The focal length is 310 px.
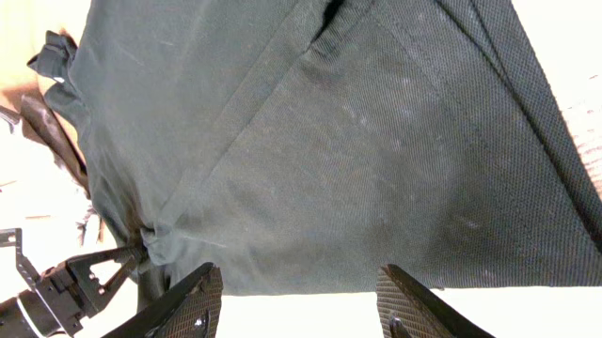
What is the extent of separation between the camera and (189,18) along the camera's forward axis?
20.5cm

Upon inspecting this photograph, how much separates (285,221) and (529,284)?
13.6 cm

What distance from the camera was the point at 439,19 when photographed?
10.9cm

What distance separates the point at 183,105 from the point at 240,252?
0.135 m

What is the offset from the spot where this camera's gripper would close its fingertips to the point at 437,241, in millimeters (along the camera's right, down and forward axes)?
(64, -1, 45)

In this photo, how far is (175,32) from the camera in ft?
0.727

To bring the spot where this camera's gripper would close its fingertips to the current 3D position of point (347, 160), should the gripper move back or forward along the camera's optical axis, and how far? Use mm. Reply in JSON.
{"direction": "forward", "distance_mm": 64}

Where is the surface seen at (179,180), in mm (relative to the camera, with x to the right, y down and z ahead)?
(-119, 13, 304)

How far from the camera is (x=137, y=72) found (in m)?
0.286

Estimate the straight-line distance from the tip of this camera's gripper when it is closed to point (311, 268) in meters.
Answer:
0.120

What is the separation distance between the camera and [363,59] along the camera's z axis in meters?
0.134

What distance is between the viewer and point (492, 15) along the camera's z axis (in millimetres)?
99

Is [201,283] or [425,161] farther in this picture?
[425,161]

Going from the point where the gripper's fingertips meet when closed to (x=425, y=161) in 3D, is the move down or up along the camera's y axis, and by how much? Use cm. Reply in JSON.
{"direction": "up", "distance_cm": 3.8}

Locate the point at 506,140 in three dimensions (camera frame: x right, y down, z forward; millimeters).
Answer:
(74, -10, 108)

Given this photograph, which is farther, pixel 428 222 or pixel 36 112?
pixel 36 112

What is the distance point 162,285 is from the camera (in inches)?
18.35

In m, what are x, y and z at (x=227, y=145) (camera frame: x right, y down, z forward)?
(-0.053, -0.016, 0.227)

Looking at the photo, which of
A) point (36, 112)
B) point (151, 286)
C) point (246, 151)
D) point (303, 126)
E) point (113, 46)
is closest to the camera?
point (303, 126)

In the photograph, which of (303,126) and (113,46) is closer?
(303,126)

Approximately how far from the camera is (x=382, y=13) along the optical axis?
12.2cm

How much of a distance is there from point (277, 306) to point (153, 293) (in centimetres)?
31.0

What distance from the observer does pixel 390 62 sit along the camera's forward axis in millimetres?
127

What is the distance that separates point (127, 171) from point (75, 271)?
0.135 m

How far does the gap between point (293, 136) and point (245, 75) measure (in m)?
0.050

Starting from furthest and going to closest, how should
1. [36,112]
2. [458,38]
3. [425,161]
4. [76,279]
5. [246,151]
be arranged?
1. [36,112]
2. [76,279]
3. [246,151]
4. [425,161]
5. [458,38]
